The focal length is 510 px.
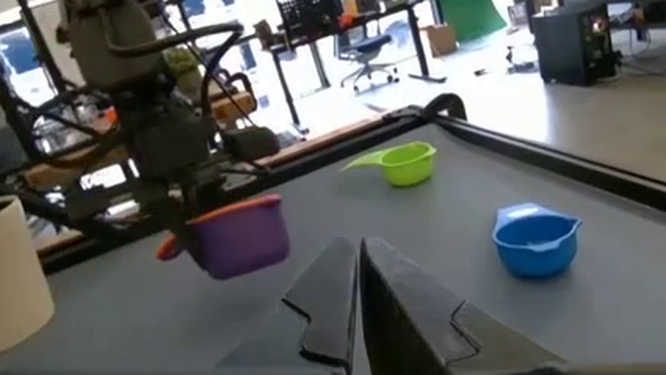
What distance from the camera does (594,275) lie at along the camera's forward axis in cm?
35.8

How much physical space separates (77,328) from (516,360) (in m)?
0.562

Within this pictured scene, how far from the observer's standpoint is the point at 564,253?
0.360 meters

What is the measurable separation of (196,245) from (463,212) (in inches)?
9.97

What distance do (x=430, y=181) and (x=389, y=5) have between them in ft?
12.279

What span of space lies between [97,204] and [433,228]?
299mm

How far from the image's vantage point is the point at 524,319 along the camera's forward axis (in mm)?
339

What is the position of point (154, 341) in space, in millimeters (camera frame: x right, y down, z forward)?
(-161, 138, 455)

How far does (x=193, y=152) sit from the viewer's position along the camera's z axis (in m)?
0.418

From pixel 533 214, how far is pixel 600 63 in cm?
313.1

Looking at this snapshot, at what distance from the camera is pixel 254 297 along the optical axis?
0.475 meters

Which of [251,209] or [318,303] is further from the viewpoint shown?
[251,209]

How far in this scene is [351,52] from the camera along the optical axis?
4075 millimetres

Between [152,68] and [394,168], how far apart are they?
0.311 m

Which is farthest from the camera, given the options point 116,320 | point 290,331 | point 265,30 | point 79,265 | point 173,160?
point 265,30

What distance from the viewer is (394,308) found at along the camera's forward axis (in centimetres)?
7.9

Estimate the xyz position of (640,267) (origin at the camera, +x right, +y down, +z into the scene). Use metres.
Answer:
(0.209, 0.054, 0.351)

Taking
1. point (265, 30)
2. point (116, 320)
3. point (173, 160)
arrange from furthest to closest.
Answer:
point (265, 30), point (116, 320), point (173, 160)

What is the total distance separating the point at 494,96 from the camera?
11.412 feet

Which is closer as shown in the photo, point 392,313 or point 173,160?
point 392,313

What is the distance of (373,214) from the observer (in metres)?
0.563

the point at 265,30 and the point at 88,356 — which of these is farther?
the point at 265,30

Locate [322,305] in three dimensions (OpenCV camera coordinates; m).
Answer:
(-0.002, 0.017, 0.074)
